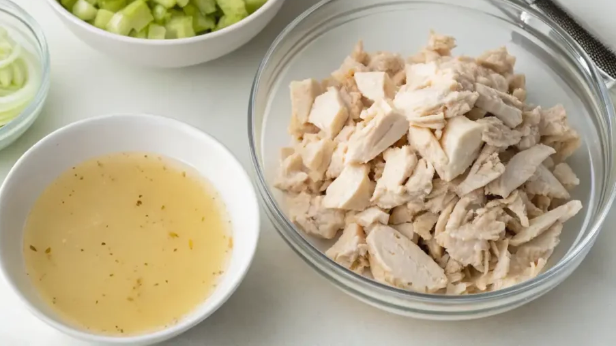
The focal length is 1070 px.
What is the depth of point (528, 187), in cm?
55.6
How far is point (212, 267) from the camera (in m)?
0.543
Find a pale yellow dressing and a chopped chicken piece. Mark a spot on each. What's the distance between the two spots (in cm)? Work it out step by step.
Pale yellow dressing: pixel (127, 243), depth: about 55.0 cm
Chopped chicken piece: pixel (402, 262), depth: about 53.4 cm
Offset in the image plane: about 14.0 cm
Depth offset = 55.0 - 53.4 = 1.6 cm
Straight-line distance = sqrt(offset in the image plane^2 + depth offset^2) = sqrt(14.0^2 + 1.6^2) = 14.1 cm
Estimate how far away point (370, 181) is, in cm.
55.3
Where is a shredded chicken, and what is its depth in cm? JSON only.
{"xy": [429, 169], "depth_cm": 54.0}
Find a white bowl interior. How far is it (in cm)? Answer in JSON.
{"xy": [116, 142], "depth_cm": 58.0}
